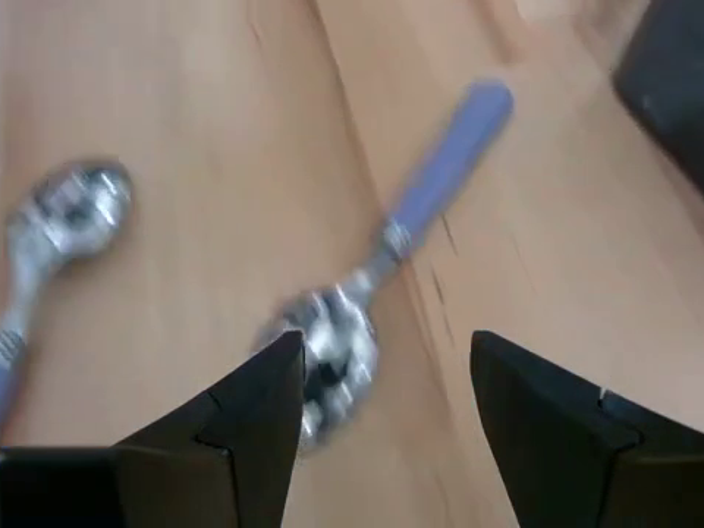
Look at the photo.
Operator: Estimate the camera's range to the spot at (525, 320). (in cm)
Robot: 15.8 centimetres, roughly.
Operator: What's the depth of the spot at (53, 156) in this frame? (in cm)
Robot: Maybe 18.1 centimetres.
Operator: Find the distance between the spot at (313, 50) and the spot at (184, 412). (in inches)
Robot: It's about 7.2 inches.
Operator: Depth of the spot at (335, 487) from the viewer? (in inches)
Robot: The spot at (335, 487) sits about 5.3 inches away.
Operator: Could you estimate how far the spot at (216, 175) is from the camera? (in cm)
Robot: The depth is 17.9 centimetres.
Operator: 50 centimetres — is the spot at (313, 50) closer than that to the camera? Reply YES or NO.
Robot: YES
